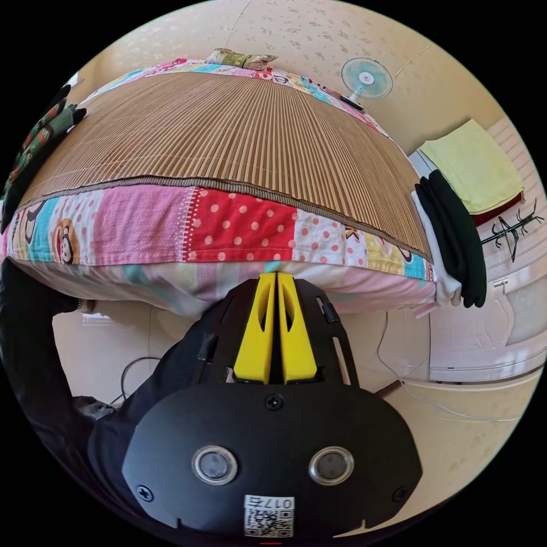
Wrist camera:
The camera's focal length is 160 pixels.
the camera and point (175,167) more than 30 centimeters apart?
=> nope
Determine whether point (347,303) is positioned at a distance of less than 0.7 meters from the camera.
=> yep
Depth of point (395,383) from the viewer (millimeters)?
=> approx. 1063 millimeters
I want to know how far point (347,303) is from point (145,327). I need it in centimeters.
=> approx. 91.0 centimeters
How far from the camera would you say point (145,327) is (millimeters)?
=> approx. 650 millimeters
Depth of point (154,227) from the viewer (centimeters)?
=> approx. 14.4 centimeters
